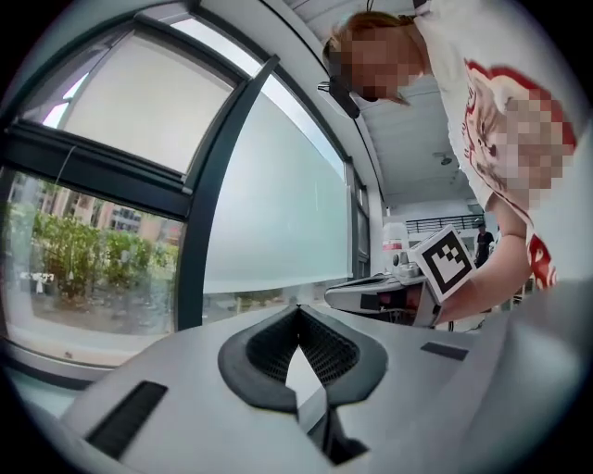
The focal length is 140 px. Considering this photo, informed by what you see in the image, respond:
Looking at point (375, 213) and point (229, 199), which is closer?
point (229, 199)

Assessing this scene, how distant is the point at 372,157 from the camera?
2080mm

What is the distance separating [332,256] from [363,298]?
4.046 ft

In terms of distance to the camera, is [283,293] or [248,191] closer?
[248,191]

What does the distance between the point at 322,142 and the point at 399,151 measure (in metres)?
1.77

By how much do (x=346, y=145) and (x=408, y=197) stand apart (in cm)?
274.8

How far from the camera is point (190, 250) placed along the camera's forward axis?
350 millimetres

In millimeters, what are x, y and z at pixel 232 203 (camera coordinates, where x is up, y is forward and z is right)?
(142, 578, -286)

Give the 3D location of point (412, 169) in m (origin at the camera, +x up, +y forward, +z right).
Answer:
(1.439, 2.368, 2.553)

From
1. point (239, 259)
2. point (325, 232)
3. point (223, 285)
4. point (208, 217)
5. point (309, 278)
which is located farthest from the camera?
point (325, 232)

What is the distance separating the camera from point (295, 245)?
91.1 centimetres

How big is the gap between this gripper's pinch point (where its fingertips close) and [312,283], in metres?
1.02

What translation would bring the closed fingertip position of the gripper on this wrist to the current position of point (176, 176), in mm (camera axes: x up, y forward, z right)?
(239, 228, -385)

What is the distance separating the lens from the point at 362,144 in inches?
68.87

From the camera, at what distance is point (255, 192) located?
0.68m

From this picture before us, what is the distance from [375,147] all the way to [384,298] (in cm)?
287.8

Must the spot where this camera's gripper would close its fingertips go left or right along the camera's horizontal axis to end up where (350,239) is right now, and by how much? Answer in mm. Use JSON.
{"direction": "right", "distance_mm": 691}

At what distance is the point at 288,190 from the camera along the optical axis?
2.937ft

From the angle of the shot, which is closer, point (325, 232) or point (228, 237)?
point (228, 237)

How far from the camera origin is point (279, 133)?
2.769 feet

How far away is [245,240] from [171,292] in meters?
0.36

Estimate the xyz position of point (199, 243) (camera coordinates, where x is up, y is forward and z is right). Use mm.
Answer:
(-27, 372, -293)

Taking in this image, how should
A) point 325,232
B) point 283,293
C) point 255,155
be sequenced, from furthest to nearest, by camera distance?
point 325,232 > point 283,293 > point 255,155

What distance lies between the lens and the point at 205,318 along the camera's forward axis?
44.6cm

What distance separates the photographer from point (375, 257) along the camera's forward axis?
2310 millimetres

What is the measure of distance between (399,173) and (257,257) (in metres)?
3.51

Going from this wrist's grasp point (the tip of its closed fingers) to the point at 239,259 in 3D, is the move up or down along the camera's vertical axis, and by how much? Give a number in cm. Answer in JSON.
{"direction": "down", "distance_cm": 5.7}
